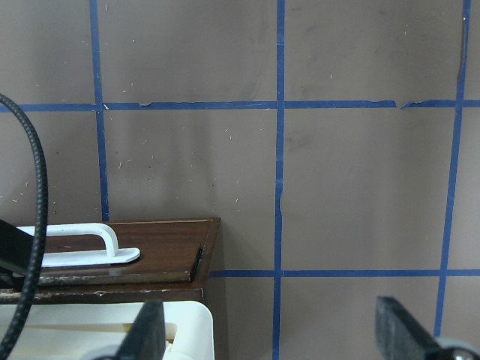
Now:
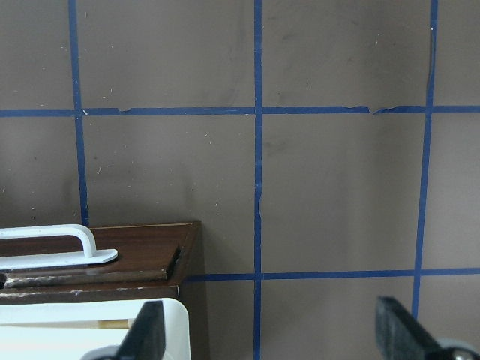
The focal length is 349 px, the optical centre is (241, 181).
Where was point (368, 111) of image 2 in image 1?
[395, 105]
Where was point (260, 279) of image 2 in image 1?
[280, 276]
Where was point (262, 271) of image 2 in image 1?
[282, 269]
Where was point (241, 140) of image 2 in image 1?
[263, 135]
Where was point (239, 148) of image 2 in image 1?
[260, 144]
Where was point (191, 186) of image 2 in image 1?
[211, 182]
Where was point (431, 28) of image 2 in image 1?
[463, 18]
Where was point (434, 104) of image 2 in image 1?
[465, 98]
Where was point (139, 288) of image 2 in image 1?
[163, 290]
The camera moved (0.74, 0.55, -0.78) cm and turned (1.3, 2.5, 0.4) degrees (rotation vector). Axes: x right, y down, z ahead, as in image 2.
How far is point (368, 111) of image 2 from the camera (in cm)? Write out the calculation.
Same point in image 1: (395, 105)
Lens distortion: small
Without the rotation = (395, 105) rotated by (-1.3, -2.5, -0.4) degrees = (376, 114)
Parallax in x = 376 − 368 = 8 px, too small to triangulate
Depth by eye ≈ 48.2 cm
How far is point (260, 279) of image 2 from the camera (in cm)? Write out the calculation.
Same point in image 1: (280, 276)
Lens distortion: small
Without the rotation = (280, 276) rotated by (-1.3, -2.5, -0.4) degrees = (266, 284)
Parallax in x = 266 − 260 = 6 px, too small to triangulate
Depth by eye ≈ 51.2 cm
